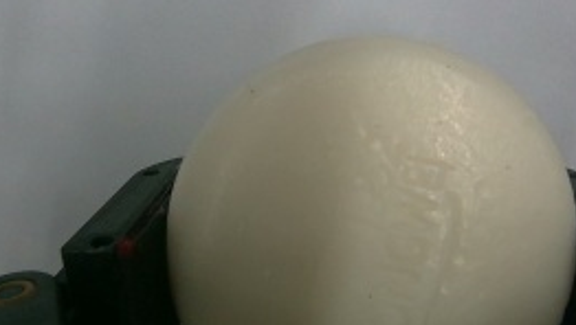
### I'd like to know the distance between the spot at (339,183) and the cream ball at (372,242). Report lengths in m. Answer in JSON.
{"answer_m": 0.009}

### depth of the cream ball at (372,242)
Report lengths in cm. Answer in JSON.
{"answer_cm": 6.5}

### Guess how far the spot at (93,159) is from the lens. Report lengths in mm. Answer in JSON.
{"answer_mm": 111}

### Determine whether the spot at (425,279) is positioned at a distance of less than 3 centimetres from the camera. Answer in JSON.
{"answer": false}

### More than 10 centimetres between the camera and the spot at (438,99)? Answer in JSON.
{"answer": false}

